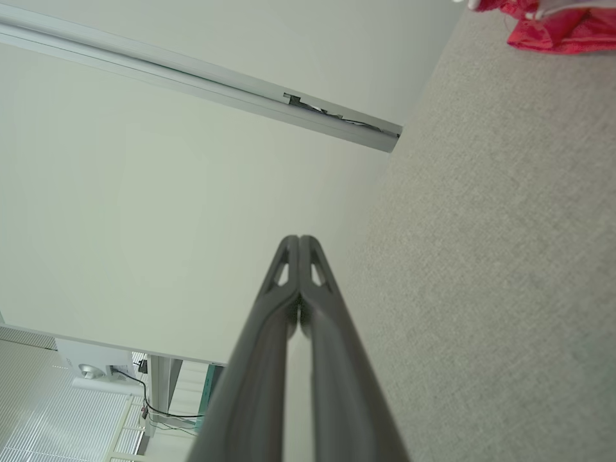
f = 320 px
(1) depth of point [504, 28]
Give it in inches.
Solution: Point [504, 28] has a depth from the camera of 9.0 inches.
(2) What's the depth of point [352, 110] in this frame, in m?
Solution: The distance between the lens and point [352, 110] is 0.644 metres.
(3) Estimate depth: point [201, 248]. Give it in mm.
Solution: The depth of point [201, 248] is 871 millimetres.
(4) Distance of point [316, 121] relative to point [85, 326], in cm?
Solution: The distance separating point [85, 326] and point [316, 121] is roughly 108.9 centimetres.
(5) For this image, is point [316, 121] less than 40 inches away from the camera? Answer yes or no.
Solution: Yes.
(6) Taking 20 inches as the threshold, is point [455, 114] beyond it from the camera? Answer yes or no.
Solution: No.
